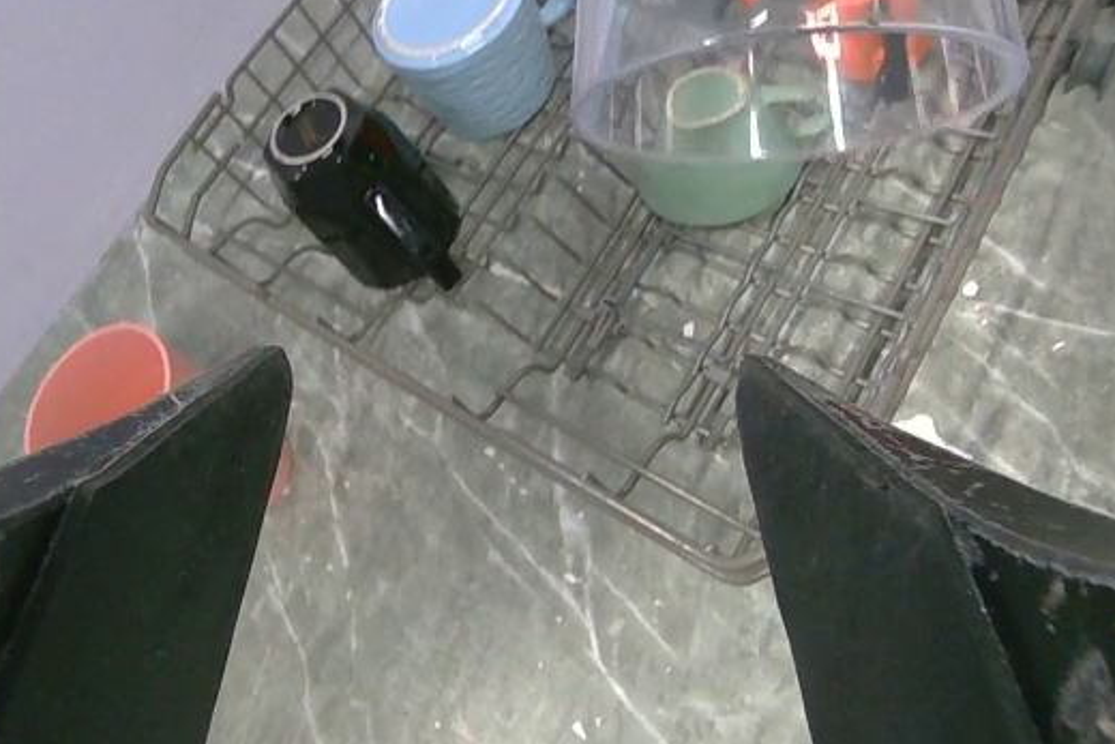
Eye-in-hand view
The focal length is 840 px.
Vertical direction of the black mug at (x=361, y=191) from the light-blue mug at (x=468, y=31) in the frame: down
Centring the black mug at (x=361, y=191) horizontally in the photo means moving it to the right.
